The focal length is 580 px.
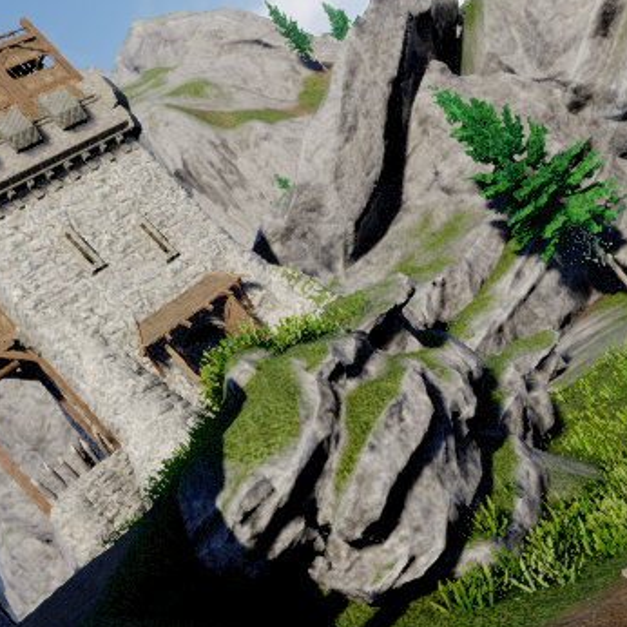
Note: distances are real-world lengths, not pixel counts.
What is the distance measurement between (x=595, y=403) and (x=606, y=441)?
7.01 ft

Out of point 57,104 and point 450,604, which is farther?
point 57,104

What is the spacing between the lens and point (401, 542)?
31.5 feet

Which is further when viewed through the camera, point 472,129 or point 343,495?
point 472,129

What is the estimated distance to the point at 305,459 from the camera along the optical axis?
9437 millimetres

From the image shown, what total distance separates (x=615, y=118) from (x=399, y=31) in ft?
41.9

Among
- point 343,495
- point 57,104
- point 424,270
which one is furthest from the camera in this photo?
point 424,270

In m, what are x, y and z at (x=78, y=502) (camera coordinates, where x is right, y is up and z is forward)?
(-9.70, -7.83, 22.70)

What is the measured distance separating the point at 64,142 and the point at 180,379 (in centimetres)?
1253

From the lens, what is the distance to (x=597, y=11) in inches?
1292

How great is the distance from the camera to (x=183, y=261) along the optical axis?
26.8 metres

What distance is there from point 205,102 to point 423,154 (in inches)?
1383

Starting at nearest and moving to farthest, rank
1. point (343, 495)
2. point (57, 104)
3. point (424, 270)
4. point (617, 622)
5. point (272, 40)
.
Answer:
1. point (617, 622)
2. point (343, 495)
3. point (57, 104)
4. point (424, 270)
5. point (272, 40)

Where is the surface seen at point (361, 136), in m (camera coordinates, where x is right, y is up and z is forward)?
(2.65, 10.13, 34.96)

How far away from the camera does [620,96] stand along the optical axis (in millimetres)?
32107

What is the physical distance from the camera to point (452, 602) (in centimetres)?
964

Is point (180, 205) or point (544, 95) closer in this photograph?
point (180, 205)

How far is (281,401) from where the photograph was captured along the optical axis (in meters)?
10.5

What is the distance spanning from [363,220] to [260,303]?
1107 centimetres

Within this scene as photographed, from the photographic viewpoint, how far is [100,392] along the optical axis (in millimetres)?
22666

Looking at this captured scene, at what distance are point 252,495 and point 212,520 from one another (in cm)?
113

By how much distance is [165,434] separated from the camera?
22295 millimetres

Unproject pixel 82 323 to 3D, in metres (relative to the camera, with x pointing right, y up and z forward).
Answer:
(-9.75, -0.46, 23.73)
